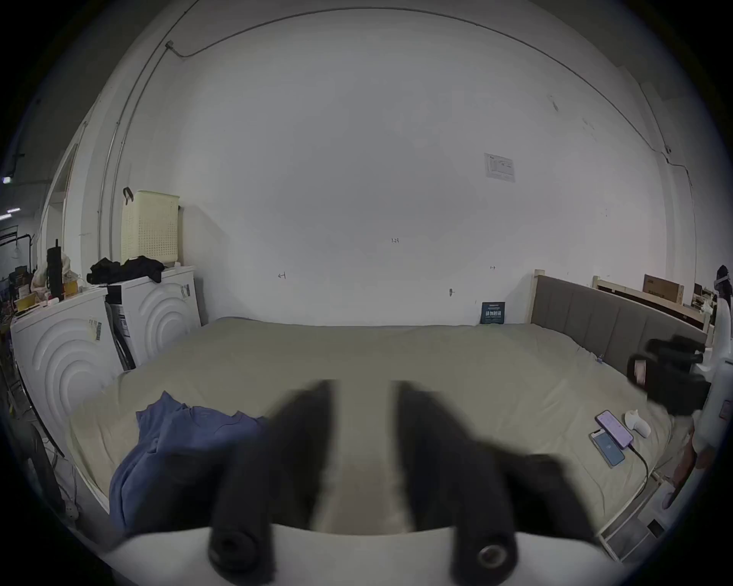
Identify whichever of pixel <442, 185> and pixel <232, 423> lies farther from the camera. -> pixel <442, 185>
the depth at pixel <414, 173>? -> 106.4 centimetres
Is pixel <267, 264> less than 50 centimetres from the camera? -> no
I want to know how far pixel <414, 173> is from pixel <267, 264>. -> 98.7 centimetres
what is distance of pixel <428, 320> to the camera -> 123.1 centimetres
